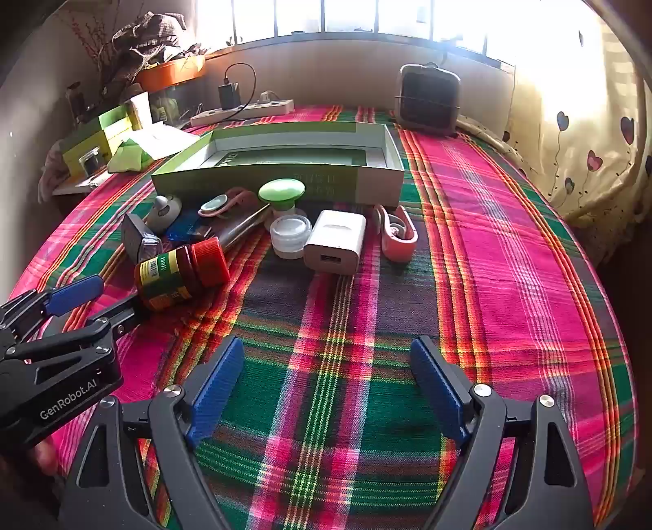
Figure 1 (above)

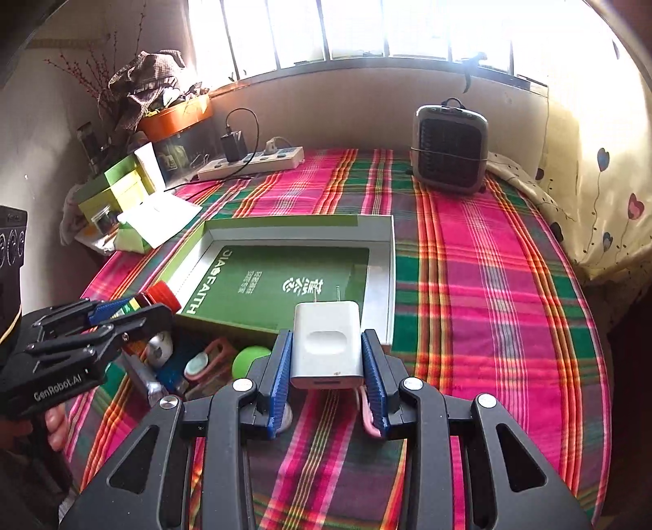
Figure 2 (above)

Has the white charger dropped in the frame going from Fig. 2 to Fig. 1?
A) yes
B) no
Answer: B) no
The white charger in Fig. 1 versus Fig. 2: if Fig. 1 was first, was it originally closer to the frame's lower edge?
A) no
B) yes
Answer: A) no
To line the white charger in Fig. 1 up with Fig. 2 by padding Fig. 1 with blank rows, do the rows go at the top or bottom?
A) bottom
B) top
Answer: B) top
